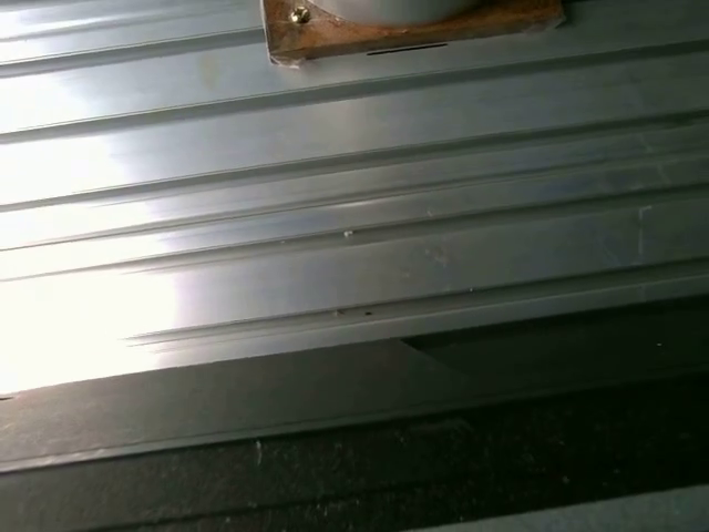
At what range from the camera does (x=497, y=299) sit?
23.0 cm

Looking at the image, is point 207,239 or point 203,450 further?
point 207,239

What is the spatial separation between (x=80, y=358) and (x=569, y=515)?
9.44 inches

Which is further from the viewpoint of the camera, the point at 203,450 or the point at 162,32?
the point at 162,32

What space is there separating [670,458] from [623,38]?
0.26m

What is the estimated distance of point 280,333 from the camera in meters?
0.23

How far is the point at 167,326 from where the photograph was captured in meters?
0.23

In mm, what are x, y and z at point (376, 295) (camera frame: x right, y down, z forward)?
(11, 13, 230)

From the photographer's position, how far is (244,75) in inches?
9.36

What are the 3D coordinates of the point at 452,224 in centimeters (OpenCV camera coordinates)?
(5.1, -2.5, 23.1)

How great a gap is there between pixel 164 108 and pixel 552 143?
0.690 feet

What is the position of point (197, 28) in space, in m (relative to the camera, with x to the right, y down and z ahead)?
(-0.088, -0.135, 0.242)

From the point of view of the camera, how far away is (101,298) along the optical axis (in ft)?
0.75

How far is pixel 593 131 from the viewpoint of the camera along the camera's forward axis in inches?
9.20

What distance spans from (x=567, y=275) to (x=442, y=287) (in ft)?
0.22

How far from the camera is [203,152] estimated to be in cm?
23.4

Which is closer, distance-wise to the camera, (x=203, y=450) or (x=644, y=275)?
(x=203, y=450)

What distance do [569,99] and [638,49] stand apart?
4.9cm

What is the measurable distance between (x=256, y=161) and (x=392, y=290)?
10.0 cm

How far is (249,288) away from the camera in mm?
230

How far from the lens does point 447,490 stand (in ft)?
0.18
